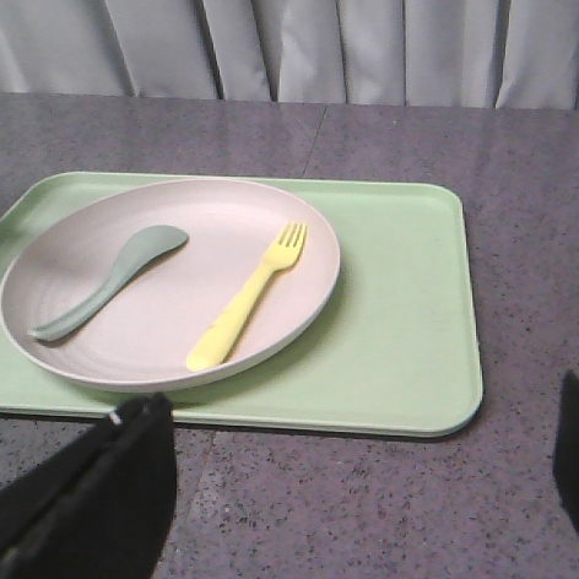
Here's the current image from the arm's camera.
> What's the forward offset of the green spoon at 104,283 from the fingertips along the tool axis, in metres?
0.307
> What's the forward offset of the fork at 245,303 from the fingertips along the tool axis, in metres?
0.283
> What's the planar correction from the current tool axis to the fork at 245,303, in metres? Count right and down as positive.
-0.076, 0.096
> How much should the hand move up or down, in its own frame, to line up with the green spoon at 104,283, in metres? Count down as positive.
0.092
